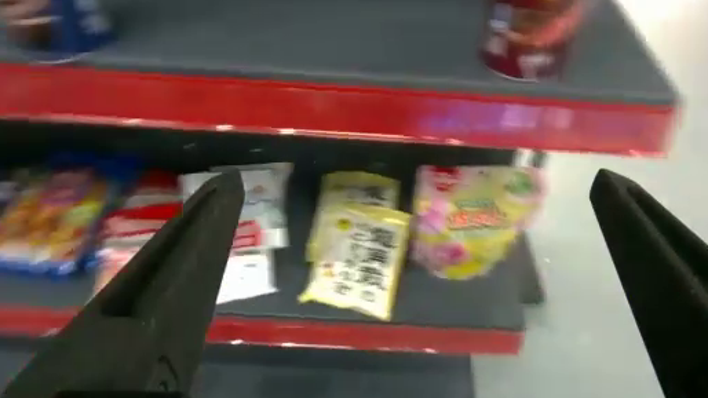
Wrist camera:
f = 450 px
Q: I wonder if the spot at pixel (688, 182) is further away from the camera than the spot at pixel (590, 66).
A: yes
Q: Report the depth value at the spot at pixel (283, 124).
A: 35.8 centimeters
Q: How far do you reckon the spot at pixel (306, 303) is from the spot at pixel (590, 66)?
A: 49.9 centimeters
Q: State how much farther from the camera the spot at pixel (18, 251) is than the spot at pixel (17, 18).
A: 39.0 centimeters
Q: What's the depth of the spot at pixel (306, 303) in this frame?
A: 69.0 centimeters
Q: If you measured straight from the spot at pixel (620, 391) to the spot at pixel (17, 18) with a ruler, what would you get?
A: 143.2 centimeters
Q: What is the distance between the camera and the spot at pixel (620, 391)?
A: 118.0 centimeters
